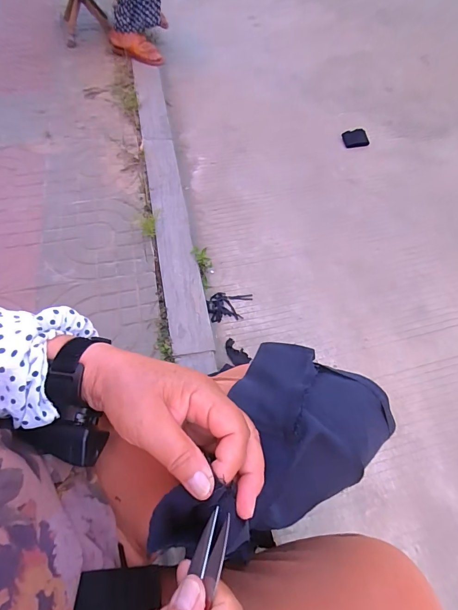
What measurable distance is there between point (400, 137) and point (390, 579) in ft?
5.293

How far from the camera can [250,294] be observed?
1.051 m

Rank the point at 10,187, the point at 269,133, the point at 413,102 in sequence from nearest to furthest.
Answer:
1. the point at 10,187
2. the point at 269,133
3. the point at 413,102

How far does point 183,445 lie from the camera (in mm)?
235

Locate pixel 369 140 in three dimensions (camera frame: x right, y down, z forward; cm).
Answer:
(58.2, -68.1, 143.7)

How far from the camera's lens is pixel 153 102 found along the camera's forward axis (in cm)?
128.3

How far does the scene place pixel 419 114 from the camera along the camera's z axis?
1.554 m

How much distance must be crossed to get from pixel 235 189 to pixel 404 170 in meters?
0.698

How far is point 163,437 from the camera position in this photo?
0.770 feet

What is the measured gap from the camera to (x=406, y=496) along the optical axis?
2.659ft

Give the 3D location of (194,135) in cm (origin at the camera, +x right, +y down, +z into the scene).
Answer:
(-14.3, -69.6, 142.7)

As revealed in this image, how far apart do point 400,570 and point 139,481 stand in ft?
0.773

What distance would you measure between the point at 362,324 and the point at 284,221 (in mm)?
439

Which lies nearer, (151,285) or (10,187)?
(151,285)

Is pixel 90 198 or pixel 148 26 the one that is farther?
pixel 148 26

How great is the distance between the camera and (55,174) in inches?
44.04

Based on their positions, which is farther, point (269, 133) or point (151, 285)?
point (269, 133)

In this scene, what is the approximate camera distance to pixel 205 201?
4.073 ft

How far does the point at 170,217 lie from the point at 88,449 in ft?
2.742

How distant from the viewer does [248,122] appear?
1481 mm

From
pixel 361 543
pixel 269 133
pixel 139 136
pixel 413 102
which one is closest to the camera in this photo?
pixel 361 543

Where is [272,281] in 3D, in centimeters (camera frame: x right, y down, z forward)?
(13.3, -7.3, 106.8)

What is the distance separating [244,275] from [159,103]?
28.57 inches
